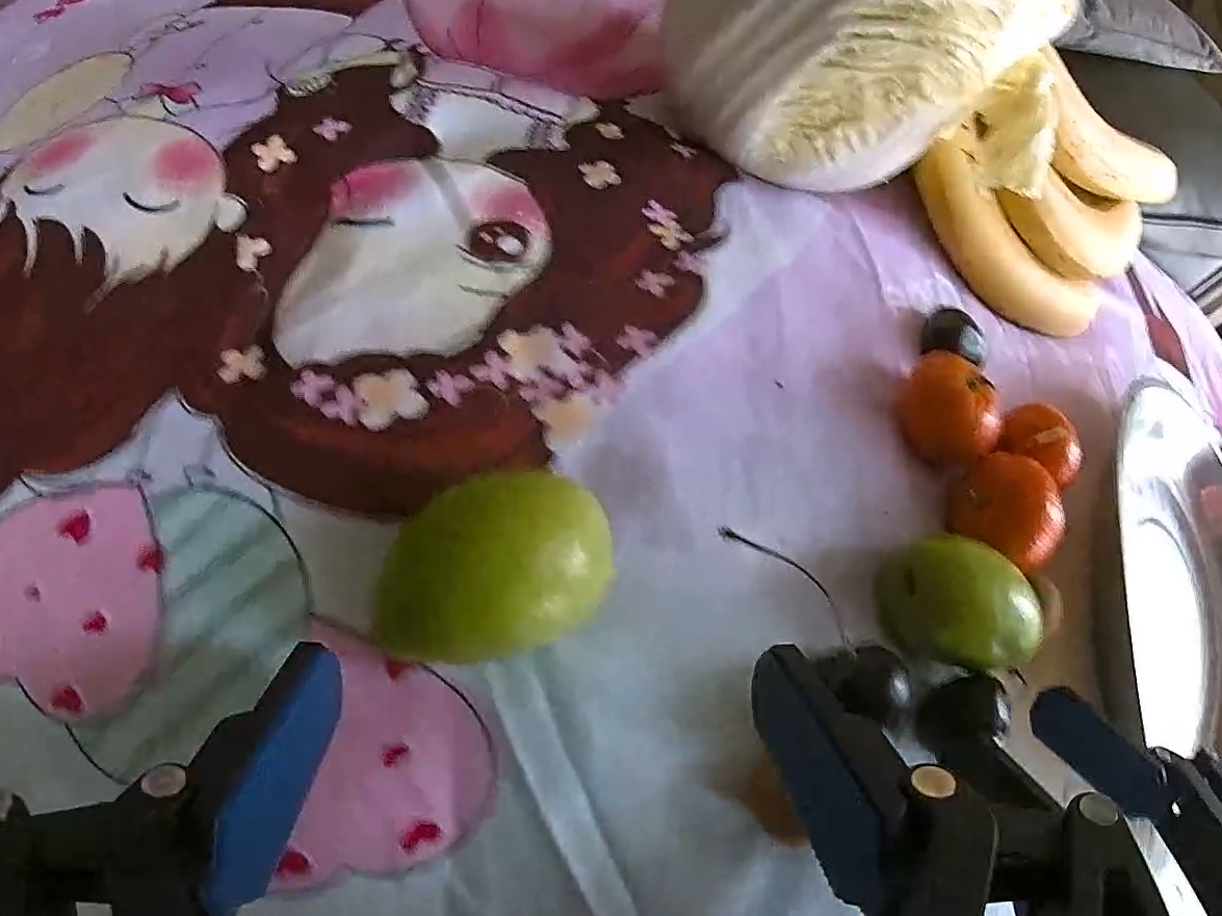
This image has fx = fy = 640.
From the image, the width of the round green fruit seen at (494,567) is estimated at 1.9in.
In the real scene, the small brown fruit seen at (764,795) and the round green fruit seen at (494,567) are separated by 3.6in, point to point.
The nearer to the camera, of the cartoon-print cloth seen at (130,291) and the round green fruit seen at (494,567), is the round green fruit.
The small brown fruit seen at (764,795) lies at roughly 5.4in from the camera.
